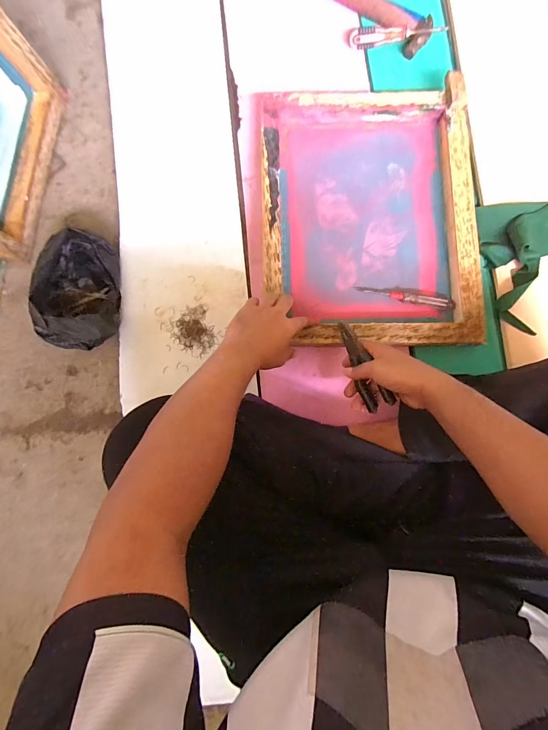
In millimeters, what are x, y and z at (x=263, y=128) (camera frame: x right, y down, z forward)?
(-19, -425, 622)

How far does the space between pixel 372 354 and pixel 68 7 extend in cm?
91.4

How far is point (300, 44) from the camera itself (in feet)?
2.21

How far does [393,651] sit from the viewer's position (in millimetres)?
310

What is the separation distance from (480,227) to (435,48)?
0.35m

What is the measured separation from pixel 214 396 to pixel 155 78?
26.69 inches

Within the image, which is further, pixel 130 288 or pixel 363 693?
pixel 130 288

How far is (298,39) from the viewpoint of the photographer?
67.4cm

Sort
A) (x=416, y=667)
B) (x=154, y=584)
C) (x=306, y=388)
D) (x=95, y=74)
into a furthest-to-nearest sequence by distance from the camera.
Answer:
(x=95, y=74), (x=306, y=388), (x=416, y=667), (x=154, y=584)

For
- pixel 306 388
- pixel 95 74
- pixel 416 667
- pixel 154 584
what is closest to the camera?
pixel 154 584

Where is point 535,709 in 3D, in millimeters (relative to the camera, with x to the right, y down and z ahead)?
(174, 229, 230)

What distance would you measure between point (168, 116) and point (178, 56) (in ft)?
0.39

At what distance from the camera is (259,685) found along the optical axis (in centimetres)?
25.1

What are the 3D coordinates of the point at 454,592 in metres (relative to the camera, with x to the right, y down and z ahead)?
(0.186, 0.235, 0.357)

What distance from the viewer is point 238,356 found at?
429 millimetres

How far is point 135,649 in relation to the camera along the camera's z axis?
219 millimetres

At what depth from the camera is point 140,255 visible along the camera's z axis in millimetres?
634

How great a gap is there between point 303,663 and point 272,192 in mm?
639

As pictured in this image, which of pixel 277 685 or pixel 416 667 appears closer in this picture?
pixel 277 685

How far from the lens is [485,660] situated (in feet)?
0.93

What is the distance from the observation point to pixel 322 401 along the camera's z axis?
60.7 centimetres

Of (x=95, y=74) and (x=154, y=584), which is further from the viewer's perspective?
(x=95, y=74)

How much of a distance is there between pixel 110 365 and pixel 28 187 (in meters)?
0.36
